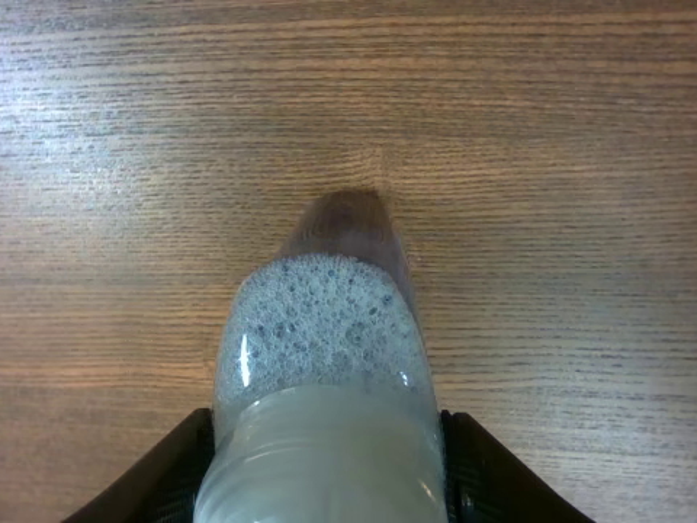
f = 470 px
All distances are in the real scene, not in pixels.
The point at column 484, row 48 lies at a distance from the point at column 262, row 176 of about 9cm.
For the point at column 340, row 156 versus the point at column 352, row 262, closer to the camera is the point at column 352, row 262.
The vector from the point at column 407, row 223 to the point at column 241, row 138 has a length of 7cm.
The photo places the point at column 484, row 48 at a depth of 16cm.
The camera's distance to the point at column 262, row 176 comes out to 18cm.
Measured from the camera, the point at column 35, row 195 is 19cm away.
